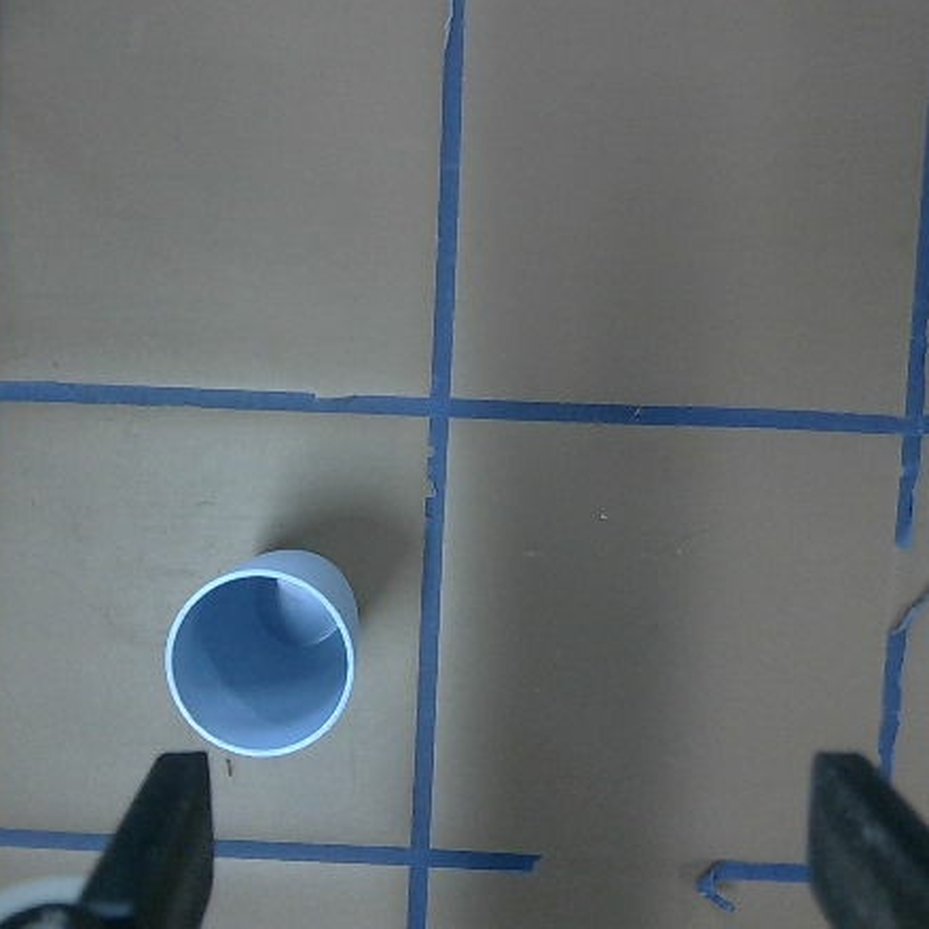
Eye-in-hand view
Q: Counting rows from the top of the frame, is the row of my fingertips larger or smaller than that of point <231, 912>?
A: Smaller.
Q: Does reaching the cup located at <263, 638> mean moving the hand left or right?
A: Left.
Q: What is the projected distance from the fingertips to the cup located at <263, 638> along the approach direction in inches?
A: Roughly 13.3 inches.
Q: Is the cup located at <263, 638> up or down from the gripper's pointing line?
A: Down.
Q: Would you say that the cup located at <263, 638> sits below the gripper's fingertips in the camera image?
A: No.
